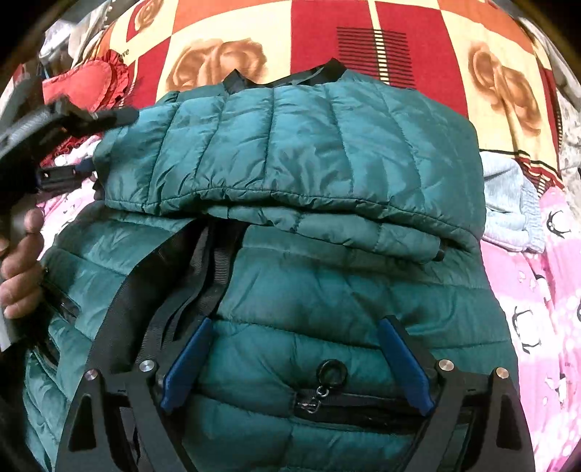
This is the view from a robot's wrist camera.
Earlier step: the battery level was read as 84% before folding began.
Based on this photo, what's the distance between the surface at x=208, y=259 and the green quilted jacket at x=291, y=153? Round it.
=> 0.08 meters
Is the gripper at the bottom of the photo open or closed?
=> It's open
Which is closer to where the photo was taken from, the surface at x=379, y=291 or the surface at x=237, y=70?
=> the surface at x=379, y=291
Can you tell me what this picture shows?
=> A gripper with blue-padded fingers is over a folded dark green quilted jacket lying on colorful fabrics, with another gripper and part of a hand at the left.
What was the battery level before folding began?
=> 84%
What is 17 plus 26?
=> 43
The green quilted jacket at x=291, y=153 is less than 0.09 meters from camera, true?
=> no
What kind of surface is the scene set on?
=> Colorful patterned fabric
